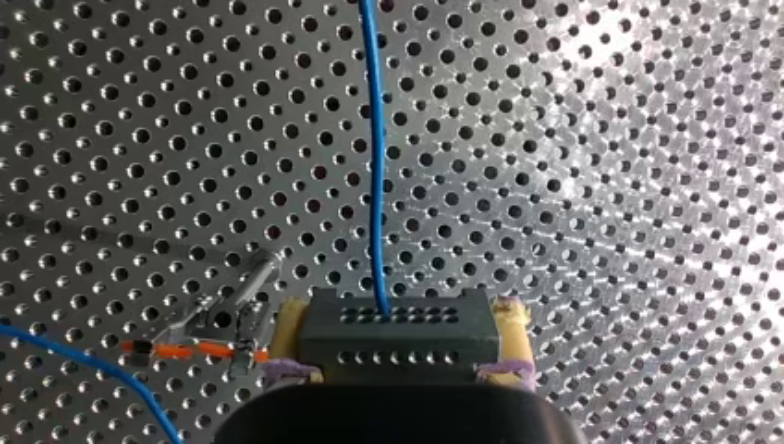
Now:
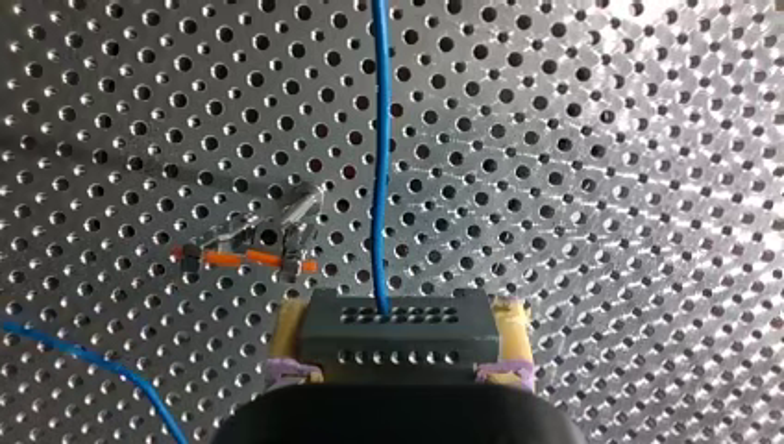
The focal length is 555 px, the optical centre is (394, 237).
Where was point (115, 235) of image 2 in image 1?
[68, 306]
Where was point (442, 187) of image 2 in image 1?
[399, 253]
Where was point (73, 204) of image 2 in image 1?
[24, 274]
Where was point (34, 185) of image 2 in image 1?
out of view
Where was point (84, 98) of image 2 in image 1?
[39, 169]
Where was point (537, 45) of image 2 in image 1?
[486, 118]
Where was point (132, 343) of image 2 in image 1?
[83, 415]
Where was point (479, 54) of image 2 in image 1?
[432, 126]
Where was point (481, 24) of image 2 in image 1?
[433, 99]
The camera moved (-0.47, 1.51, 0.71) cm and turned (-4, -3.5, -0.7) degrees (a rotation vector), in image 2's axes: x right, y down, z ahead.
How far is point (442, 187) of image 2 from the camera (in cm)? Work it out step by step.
In image 1: (399, 253)
Lens distortion: small
Corrected for the turn = (399, 253) rotated by (4, 3.5, 0.7) degrees = (433, 214)
Shift in y = 214 - 187 = 27 px
Pixels from centre = 214 - 237 = -23 px
Depth = (focal length × move down - pixels from centre × move ahead) / shift = (555 × 1.51 - (-23) × 0.71) / 27 = (838.05 - (-16.33)) / 27 = 854.38 / 27 = 31.6 cm
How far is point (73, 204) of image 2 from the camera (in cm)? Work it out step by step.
In image 1: (24, 274)
Lens distortion: small
Corrected for the turn = (24, 274) rotated by (4, 3.5, 0.7) degrees = (72, 230)
Shift in y = 230 - 204 = 26 px
Pixels from centre = 230 - 237 = -7 px
Depth = (focal length × move down - pixels from centre × move ahead) / shift = (555 × 1.51 - (-7) × 0.71) / 26 = (838.05 - (-4.97)) / 26 = 843.02 / 26 = 32.4 cm
